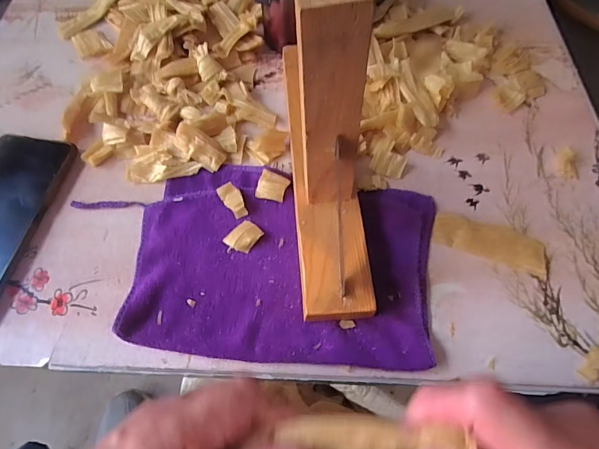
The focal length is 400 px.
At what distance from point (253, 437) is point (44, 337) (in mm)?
183

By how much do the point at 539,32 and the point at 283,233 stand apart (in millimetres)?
344

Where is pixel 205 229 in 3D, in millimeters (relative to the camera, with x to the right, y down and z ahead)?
(-74, 4, 305)

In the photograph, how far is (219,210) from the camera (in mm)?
312

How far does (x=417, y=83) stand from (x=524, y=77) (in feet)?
0.34

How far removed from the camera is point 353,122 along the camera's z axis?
0.22 m

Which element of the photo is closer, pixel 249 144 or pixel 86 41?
pixel 249 144

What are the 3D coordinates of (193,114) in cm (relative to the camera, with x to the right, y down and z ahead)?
(-9.4, -9.7, 34.2)

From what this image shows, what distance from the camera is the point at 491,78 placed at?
38.6cm

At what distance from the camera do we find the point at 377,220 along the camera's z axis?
1.017 feet

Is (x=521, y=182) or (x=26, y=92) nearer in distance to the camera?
(x=521, y=182)

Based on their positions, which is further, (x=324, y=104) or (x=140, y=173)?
(x=140, y=173)

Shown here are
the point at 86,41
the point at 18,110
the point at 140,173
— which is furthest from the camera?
the point at 86,41

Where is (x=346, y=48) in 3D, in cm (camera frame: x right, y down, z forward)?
(2.1, -8.0, 18.1)

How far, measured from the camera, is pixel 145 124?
1.167ft

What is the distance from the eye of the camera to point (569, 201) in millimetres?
328

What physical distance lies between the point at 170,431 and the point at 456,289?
21.2cm

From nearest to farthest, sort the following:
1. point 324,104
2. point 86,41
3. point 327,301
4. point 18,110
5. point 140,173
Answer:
point 324,104
point 327,301
point 140,173
point 18,110
point 86,41

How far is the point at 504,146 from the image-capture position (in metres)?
0.35

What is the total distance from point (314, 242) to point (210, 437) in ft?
0.47

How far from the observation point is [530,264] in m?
0.30

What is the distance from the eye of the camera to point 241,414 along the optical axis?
0.18 metres

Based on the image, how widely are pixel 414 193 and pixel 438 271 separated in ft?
0.21
